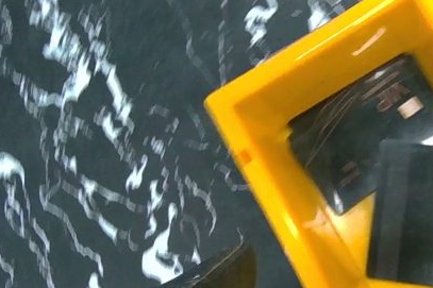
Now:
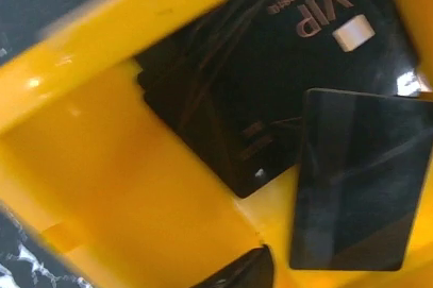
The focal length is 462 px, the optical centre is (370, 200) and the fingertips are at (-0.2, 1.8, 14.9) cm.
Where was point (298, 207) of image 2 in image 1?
[374, 224]
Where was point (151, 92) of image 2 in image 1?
[294, 143]
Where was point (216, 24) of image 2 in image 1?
[334, 105]
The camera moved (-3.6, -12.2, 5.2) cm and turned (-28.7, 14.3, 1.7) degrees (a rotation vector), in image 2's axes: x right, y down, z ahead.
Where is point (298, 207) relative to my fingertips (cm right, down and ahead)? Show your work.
Match in image 1: (374, 224)
Lens distortion: small
Without the rotation = (374, 224) rotated by (28.7, -14.3, -1.7) degrees = (245, -25)
Parallax in y = -25 − 207 = -232 px
Pixels from centre = -25 − 200 = -225 px
Depth = (focal length × move down − pixels from centre × move ahead) ÷ parallax = (462 × (-12.2) − (-225) × 5.2) ÷ (-232) = (-5636.4 − (-1170)) ÷ (-232) = -4466.4 ÷ (-232) = 19.3 cm
Right of the camera = (x − centre x) × depth ÷ focal length = (298 − 370) × 19.3 ÷ 462 = -3.0 cm
Down from the camera = (y − centre y) × depth ÷ focal length = (207 − 200) × 19.3 ÷ 462 = 0.3 cm
Offset = (right, down, depth) − fingertips = (-3.0, 0.3, 19.3) − (-0.2, 1.8, 14.9) = (-2.8, -1.5, 4.4) cm
Between the fingers? no
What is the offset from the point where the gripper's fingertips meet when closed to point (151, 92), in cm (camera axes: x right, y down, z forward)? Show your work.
Match in image 1: (294, 143)
Lens distortion: small
Without the rotation = (294, 143) rotated by (28.7, -14.3, -1.7) degrees = (124, -148)
Parallax in y = -148 − 92 = -240 px
Pixels from centre = -148 − 200 = -348 px
Depth = (focal length × move down − pixels from centre × move ahead) ÷ parallax = (462 × (-12.2) − (-348) × 5.2) ÷ (-240) = (-5636.4 − (-1809.6)) ÷ (-240) = -3826.8 ÷ (-240) = 15.9 cm
Right of the camera = (x − centre x) × depth ÷ focal length = (151 − 370) × 15.9 ÷ 462 = -7.5 cm
Down from the camera = (y − centre y) × depth ÷ focal length = (92 − 200) × 15.9 ÷ 462 = -3.7 cm
Offset = (right, down, depth) − fingertips = (-7.5, -3.7, 15.9) − (-0.2, 1.8, 14.9) = (-7.3, -5.5, 1.0) cm
Between the fingers? no
